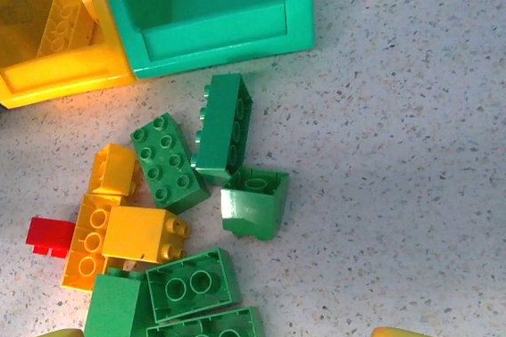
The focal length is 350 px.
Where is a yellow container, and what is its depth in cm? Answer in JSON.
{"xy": [11, 49], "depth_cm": 27.4}
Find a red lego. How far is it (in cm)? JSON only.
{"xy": [48, 234], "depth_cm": 23.0}
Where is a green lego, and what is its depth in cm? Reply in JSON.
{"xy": [178, 187], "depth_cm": 22.1}
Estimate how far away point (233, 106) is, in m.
0.208
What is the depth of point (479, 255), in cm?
17.7
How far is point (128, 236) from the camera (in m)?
0.209
